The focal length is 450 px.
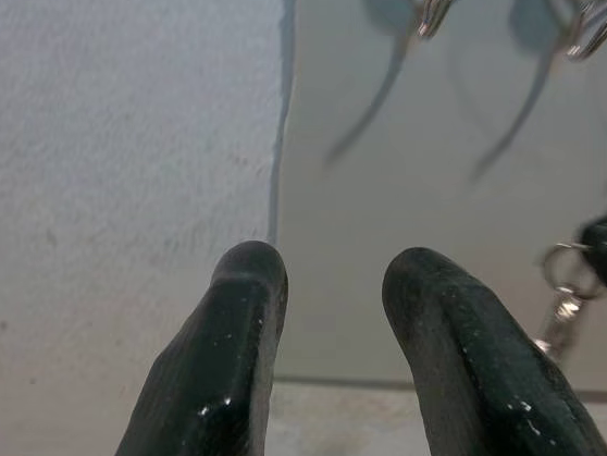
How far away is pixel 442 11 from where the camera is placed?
0.573 ft

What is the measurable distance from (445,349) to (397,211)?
13.5 centimetres

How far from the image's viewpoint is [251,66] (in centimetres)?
18.0

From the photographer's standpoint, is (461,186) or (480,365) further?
(461,186)

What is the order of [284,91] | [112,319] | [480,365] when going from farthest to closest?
[112,319], [284,91], [480,365]

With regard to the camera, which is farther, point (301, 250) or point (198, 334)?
point (301, 250)

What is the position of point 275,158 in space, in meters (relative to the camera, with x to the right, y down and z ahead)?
(-0.012, -0.030, 0.192)

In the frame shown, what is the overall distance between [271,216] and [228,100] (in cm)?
5.3

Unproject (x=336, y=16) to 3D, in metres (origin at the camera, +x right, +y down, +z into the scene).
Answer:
(0.013, -0.084, 0.175)

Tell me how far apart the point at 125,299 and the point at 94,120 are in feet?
0.272

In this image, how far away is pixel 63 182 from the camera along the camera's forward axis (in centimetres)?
18.9

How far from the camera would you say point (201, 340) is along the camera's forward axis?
6.4 centimetres

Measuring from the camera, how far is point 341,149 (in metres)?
0.192

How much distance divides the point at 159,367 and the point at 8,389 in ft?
0.687

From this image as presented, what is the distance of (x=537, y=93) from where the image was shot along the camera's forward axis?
18.8 cm

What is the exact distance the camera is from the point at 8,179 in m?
0.187

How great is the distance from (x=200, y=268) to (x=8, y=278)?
8.7 centimetres

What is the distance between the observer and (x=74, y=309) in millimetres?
209

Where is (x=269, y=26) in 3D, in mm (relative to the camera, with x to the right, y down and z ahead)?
(-14, -80, 175)

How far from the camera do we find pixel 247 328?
6.7 cm

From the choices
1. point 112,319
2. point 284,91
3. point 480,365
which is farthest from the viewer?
point 112,319

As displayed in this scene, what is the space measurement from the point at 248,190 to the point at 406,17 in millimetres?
96

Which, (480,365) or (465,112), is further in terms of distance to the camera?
(465,112)
